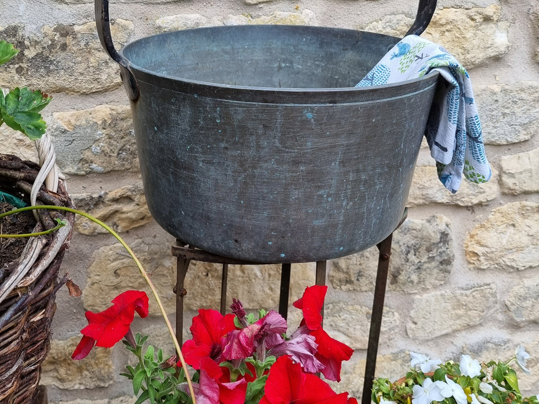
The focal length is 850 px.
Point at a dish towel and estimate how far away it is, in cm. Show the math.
Pixel: (444, 110)
Edges: (403, 38), (481, 182)
Apparent span = √((481 - 403)² + (182 - 38)²) = 164 px
Real span ≈ 15.6 cm
Depth = focal length · real span / apparent span = 850 · 15.6 / 164 = 80.9 cm
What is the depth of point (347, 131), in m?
0.699
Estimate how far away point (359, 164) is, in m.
0.717
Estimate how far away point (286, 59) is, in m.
0.976
